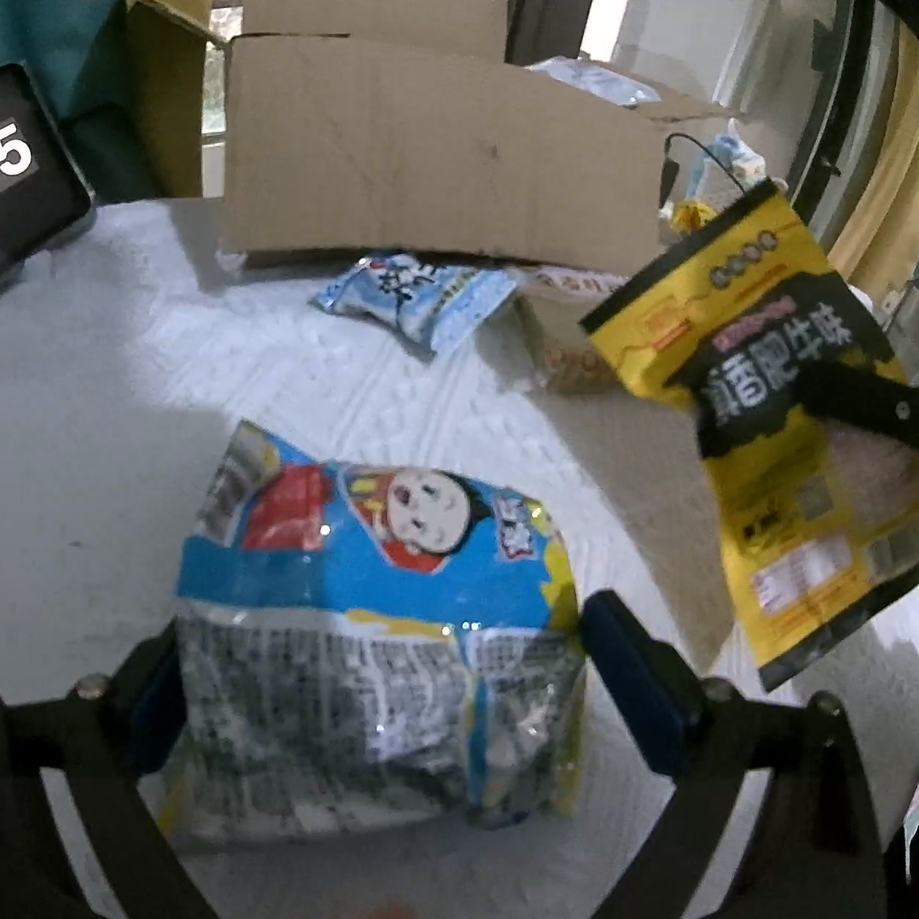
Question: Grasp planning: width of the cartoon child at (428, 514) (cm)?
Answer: 2.7

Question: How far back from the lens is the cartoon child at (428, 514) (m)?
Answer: 0.101

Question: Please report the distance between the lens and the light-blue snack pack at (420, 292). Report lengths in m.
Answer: 0.186

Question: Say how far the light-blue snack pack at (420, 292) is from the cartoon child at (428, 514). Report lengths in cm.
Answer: 12.3

